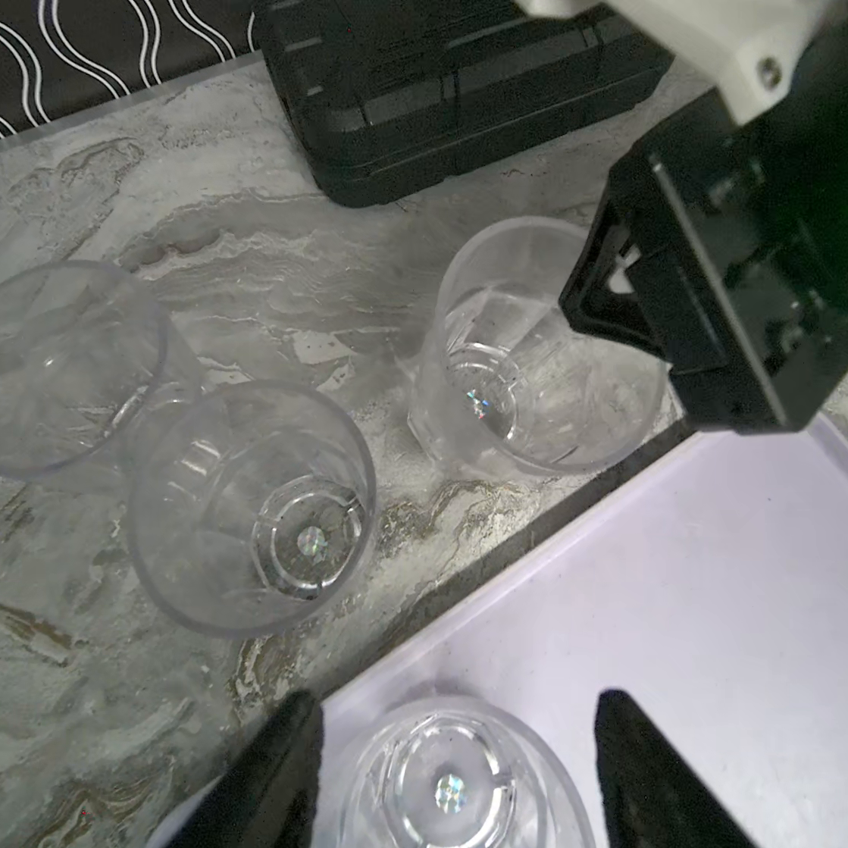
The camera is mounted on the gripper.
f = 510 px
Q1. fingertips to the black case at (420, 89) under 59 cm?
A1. Yes.

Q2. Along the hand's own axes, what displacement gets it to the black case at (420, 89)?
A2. 2.2 cm to the left, 11.6 cm up, 25.3 cm forward.

